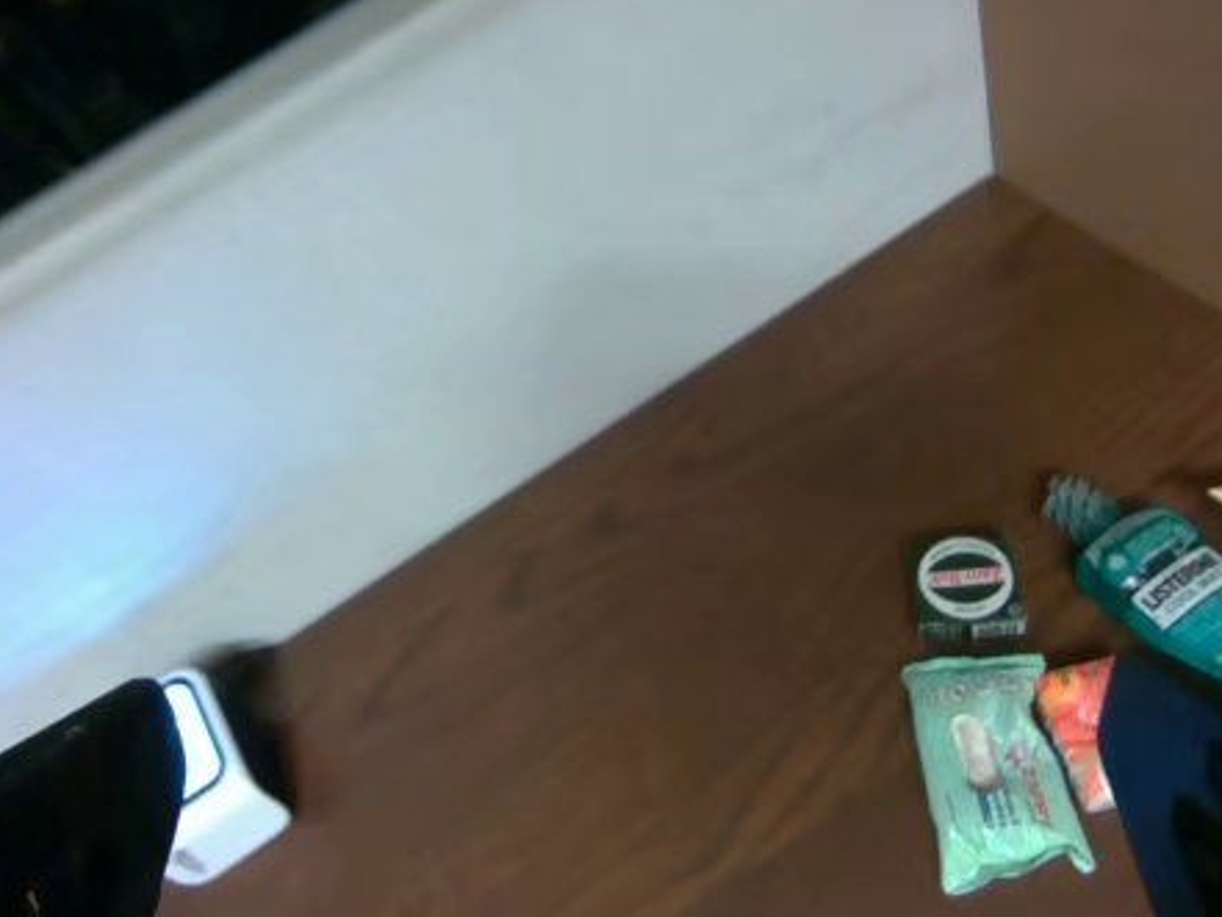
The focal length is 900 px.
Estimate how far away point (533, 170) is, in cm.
59.6
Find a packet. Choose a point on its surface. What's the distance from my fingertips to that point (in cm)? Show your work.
Where the fingertips would meet: pixel (619, 744), depth: about 9.5 cm
Packet: pixel (1001, 804), depth: about 48.7 cm
Ahead = object depth - fingertip depth = 48.7 - 9.5 = 39.2 cm
Right of the fingertips: about 20.8 cm
Down from the fingertips: about 17.8 cm
Distance = sqrt(ahead^2 + right^2 + down^2) = sqrt(39.2^2 + 20.8^2 + 17.8^2) = 47.8 cm
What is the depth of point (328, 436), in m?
0.640
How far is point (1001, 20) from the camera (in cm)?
67.4
